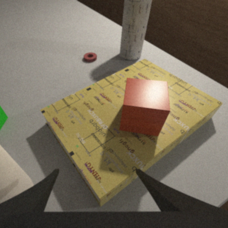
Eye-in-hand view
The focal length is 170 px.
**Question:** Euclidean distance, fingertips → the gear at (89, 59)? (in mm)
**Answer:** Roughly 312 mm.

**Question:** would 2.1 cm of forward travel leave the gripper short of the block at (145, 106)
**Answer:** Yes

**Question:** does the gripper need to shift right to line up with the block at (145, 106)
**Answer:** Yes

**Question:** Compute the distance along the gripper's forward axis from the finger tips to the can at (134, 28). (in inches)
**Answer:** That'd be 7.6 in.

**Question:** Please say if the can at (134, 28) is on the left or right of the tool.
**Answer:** Right.

